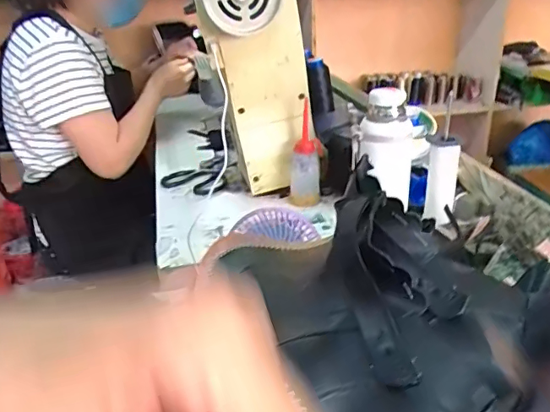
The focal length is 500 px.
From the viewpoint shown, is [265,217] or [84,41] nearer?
[265,217]

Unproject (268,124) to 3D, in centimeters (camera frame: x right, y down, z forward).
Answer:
(-1.1, -13.9, 86.3)

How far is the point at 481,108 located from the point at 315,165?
1537mm

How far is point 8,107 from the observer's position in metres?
0.914

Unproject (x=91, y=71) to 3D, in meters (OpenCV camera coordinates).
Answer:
(-0.317, -0.234, 0.891)

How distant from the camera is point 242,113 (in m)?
0.839

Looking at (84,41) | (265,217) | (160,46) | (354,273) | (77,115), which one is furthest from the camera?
(160,46)

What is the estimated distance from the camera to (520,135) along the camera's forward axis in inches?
85.71

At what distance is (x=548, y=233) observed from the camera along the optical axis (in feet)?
2.218

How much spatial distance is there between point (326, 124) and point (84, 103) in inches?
17.52

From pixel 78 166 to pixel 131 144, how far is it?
0.388 ft

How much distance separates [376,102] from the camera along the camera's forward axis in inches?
29.32

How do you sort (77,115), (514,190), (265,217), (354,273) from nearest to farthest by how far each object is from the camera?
(354,273), (265,217), (514,190), (77,115)

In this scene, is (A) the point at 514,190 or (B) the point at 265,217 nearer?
(B) the point at 265,217

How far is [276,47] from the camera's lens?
0.772 meters

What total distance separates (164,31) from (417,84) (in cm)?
121.5

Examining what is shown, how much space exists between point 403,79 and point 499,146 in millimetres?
525

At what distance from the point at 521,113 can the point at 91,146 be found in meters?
1.847

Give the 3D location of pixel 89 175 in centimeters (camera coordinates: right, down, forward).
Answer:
(-37.0, -6.2, 102.6)

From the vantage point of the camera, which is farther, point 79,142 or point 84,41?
point 79,142

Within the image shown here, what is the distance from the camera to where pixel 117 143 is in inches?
39.74

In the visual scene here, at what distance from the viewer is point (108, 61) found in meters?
0.969

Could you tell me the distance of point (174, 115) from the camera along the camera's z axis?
1299 millimetres
